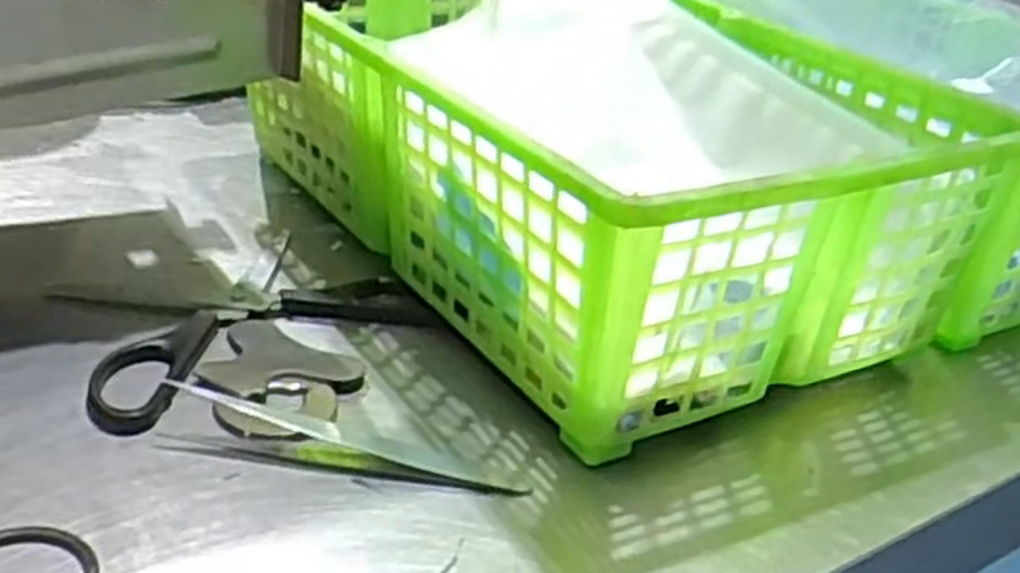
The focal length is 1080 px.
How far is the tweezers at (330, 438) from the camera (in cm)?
35.8
